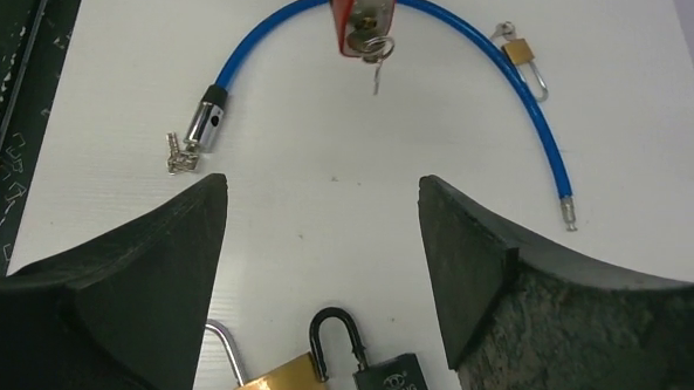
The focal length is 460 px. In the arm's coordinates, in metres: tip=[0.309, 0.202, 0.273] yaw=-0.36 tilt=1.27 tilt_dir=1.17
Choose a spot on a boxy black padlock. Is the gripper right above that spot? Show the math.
Boxy black padlock: at (396, 382)
Spot straight below the gripper: (279, 269)
Offset right in the picture ~ 0.092 m
Offset up in the picture ~ -0.086 m
Picture right, in the arm's axes = (cos(yaw), sin(yaw)) = (cos(-0.36), sin(-0.36)) = (0.936, -0.352)
Picture up, in the arm's axes = (-sin(yaw), cos(yaw)) = (0.352, 0.936)
Move = offset right * picture right + offset up * picture up = 0.092 * (0.936, -0.352) + (-0.086) * (0.352, 0.936) = (0.056, -0.113) m
Target = tip + move = (0.309, 0.202) + (0.056, -0.113) = (0.365, 0.089) m
Length of the move = sqrt(0.056**2 + (-0.113)**2) = 0.126 m
Lined up (within 0.02 m)? 0.126 >= 0.02, so no
